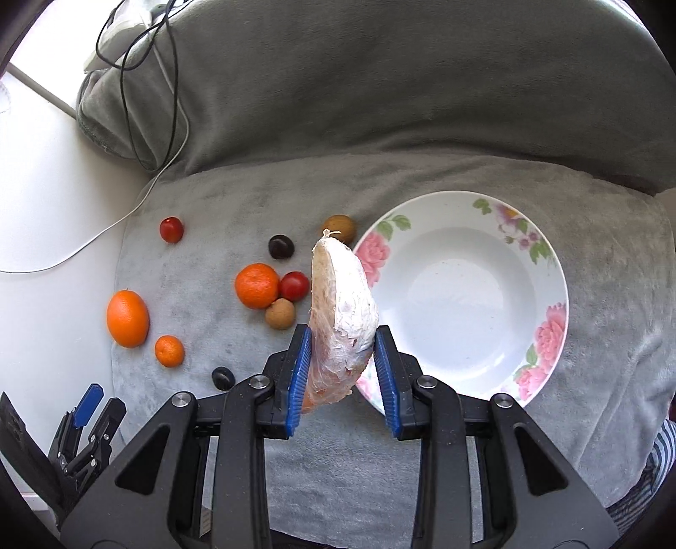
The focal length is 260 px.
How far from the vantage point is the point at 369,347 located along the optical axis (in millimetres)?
110

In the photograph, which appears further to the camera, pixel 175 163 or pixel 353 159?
pixel 175 163

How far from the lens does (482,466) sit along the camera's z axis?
2.04 inches

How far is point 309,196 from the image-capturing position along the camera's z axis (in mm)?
243

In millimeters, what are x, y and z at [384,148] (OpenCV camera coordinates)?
(46, -123, 248)

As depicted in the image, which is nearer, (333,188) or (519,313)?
(519,313)

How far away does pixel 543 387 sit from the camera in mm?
152

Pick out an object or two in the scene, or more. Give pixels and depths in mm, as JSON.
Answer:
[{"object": "wrapped fruit wedge", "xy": [342, 313], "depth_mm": 104}, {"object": "plate", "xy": [545, 270], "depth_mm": 152}]

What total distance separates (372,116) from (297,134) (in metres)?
0.09

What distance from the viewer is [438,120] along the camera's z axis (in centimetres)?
20.3

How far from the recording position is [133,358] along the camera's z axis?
0.878 feet

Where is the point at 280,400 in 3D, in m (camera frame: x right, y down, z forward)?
(-0.018, 0.041, 0.071)

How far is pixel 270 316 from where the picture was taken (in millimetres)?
209

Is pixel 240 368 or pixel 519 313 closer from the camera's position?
pixel 519 313

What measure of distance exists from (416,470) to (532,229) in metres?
0.22

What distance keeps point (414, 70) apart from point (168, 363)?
1.203 ft

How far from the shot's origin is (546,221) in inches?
7.06

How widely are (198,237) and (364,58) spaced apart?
0.26m
